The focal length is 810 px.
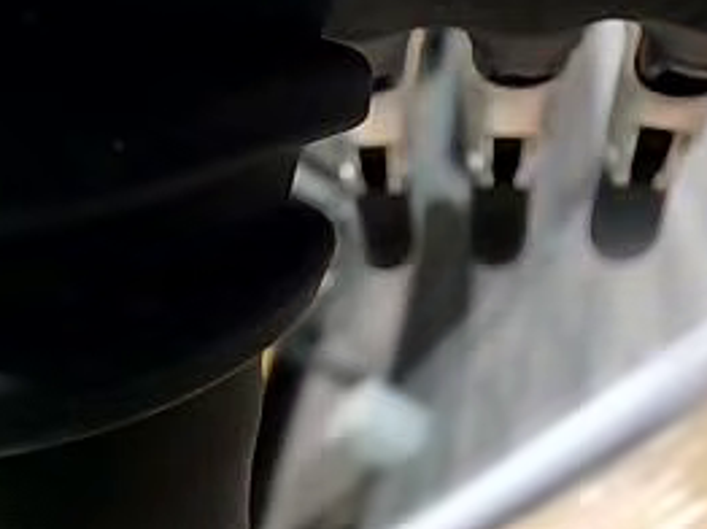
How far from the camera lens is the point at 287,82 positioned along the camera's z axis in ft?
0.216

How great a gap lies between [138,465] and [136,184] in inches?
1.03

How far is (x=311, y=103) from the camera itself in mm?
68

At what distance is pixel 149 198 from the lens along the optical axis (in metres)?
0.059

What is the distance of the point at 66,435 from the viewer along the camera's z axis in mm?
61

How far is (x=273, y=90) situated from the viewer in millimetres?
64

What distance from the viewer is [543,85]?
0.134m

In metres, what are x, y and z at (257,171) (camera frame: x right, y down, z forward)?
(-0.008, -0.008, 0.069)

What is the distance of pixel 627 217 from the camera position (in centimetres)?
14.5

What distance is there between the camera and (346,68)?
0.072 m

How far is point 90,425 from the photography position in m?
0.061

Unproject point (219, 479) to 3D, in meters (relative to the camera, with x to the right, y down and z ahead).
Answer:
(-0.013, 0.021, 0.078)

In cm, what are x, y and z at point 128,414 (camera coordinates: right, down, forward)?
(-1.7, 1.2, 6.2)
